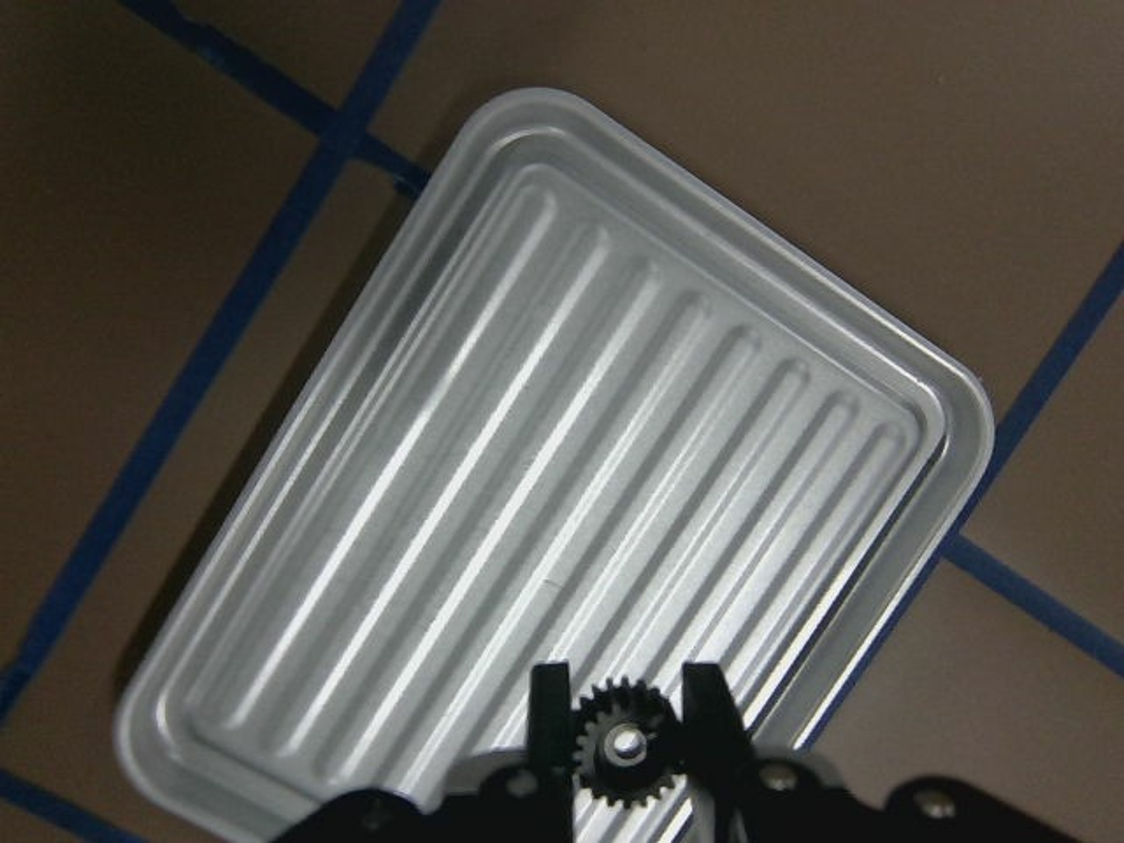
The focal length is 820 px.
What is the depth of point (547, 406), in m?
0.27
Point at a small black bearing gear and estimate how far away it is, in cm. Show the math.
Location: (626, 754)
Endpoints: (627, 680), (627, 806)
Apparent size = 806 - 680 = 126 px
Actual size ≈ 2.2 cm
Distance from the camera = focal length * actual size / apparent size = 820 * 2.2 / 126 = 14.3 cm
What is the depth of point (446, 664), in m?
0.27
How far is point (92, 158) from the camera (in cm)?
24.6
